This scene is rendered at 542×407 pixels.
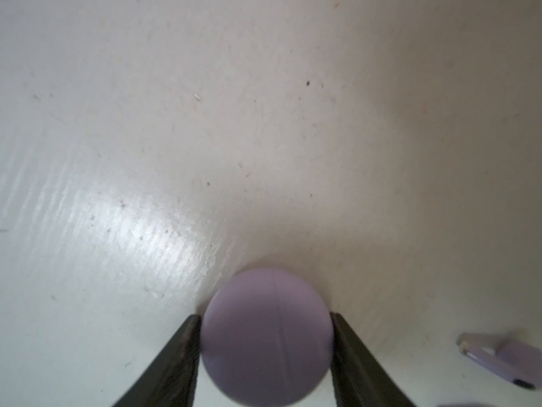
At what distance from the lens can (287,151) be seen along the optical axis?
0.085m

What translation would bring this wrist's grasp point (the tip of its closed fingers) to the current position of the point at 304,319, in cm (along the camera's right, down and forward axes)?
(1.5, -1.0, -1.4)

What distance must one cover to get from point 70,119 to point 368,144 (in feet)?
0.353

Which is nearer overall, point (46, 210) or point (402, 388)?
point (46, 210)

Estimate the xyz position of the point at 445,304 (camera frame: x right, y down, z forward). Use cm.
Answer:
(7.6, 4.1, 10.2)

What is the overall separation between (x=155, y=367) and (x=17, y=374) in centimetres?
8.2

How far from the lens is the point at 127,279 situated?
0.298ft

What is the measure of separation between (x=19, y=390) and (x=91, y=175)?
0.094 meters

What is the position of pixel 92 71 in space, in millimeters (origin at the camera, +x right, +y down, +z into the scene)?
(-60, -42, 75)

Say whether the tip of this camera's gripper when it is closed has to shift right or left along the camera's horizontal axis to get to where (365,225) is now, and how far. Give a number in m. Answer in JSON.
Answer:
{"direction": "right", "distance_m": 0.041}

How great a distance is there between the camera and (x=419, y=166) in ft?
0.295

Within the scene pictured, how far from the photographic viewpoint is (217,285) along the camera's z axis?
95 mm

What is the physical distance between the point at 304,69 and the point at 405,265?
83mm

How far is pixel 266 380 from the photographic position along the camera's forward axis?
0.080 m

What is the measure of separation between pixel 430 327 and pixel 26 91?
17.8 centimetres

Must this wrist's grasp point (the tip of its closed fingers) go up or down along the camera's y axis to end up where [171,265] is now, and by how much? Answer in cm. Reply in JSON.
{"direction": "up", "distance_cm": 2.5}

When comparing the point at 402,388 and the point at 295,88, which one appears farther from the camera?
the point at 402,388

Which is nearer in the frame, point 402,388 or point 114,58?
point 114,58

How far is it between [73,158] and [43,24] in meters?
0.040

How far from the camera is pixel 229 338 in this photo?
0.261ft

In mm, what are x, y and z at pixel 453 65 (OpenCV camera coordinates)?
(66, -47, 84)

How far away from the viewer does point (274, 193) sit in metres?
0.088

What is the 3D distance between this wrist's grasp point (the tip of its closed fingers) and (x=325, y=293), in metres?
0.029

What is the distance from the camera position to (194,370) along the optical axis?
87mm

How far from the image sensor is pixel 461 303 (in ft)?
0.337
